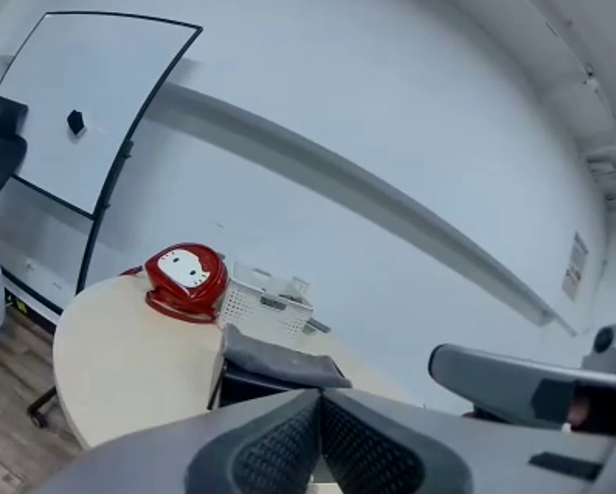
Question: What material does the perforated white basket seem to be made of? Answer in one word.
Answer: Plastic

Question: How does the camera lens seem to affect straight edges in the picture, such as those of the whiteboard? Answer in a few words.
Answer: They look curved, like a fisheye

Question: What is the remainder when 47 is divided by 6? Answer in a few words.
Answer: The remainder is 5

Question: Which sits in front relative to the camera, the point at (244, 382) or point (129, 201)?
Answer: point at (244, 382)

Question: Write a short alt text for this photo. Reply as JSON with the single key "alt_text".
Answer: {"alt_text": "Tilted wide-angle view of a pale rounded table against a white wall, with a red cat-face bag and a white basket on it and a whiteboard nearby."}

